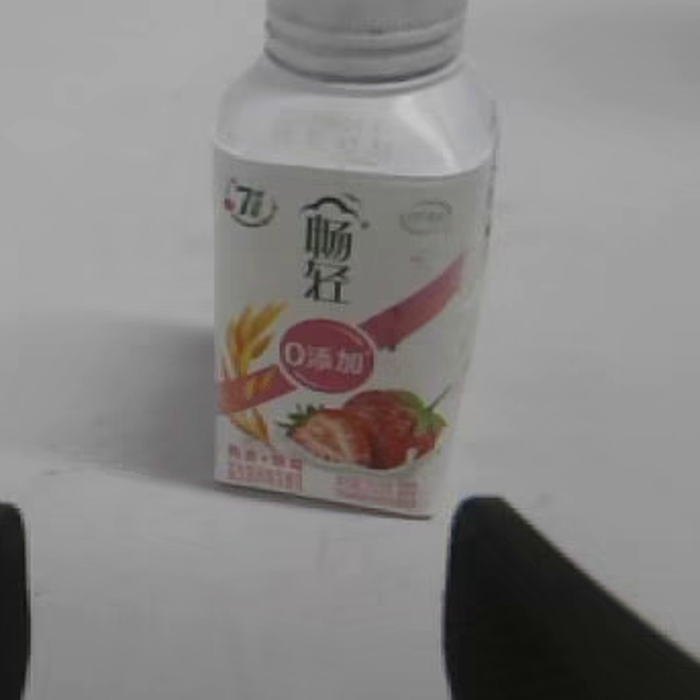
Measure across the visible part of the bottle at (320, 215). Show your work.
Actual size: about 5.6 cm
Edges: (217, 206), (488, 230)
Apparent size = sqrt((488 - 217)^2 + (230 - 206)^2) = 272 px
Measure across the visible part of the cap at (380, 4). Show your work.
Actual size: about 3.8 cm
Edges: (267, 1), (465, 7)
Apparent size = sqrt((465 - 267)^2 + (7 - 1)^2) = 198 px
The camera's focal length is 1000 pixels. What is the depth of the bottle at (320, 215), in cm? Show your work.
Depth = focal length * actual size / apparent size = 1000 * 5.6 / 272 = 20.6 cm
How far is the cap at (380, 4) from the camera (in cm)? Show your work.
Depth = focal length * actual size / apparent size = 1000 * 3.8 / 198 = 19.2 cm
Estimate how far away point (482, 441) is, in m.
0.26
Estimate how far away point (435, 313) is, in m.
0.21
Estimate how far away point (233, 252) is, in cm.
21.2
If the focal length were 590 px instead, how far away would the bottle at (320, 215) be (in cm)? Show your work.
Depth = focal length * actual size / apparent size = 590 * 5.6 / 272 = 12.1 cm
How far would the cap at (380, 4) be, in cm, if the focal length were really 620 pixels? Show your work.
Depth = focal length * actual size / apparent size = 620 * 3.8 / 198 = 11.9 cm
